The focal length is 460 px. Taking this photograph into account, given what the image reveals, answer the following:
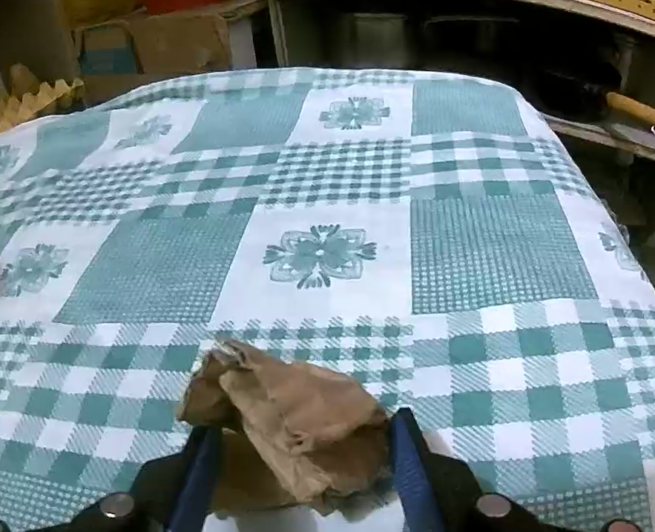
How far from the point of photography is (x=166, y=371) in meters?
0.160

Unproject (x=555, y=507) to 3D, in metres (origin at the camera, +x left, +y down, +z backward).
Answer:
(-0.069, 0.070, -0.109)

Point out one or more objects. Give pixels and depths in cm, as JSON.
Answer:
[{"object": "crumpled brown paper", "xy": [293, 428], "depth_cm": 10.2}]

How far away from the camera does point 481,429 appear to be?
5.23 inches

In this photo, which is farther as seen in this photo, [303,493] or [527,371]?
[527,371]

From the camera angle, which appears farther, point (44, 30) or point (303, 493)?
point (44, 30)

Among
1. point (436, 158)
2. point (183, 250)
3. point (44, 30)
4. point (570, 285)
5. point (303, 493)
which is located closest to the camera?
point (303, 493)

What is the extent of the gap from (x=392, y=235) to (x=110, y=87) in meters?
0.698

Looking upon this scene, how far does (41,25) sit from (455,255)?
2.720 feet

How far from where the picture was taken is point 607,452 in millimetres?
119

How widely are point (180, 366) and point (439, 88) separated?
0.924ft

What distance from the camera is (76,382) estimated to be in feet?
0.515

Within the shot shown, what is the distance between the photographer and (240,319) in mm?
177

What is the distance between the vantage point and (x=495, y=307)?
6.68 inches

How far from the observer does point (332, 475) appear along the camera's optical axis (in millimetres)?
103

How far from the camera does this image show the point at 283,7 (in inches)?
25.24

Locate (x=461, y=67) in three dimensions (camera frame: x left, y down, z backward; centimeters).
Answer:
(-24.3, -36.1, -74.8)

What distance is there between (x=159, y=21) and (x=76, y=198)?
18.54 inches
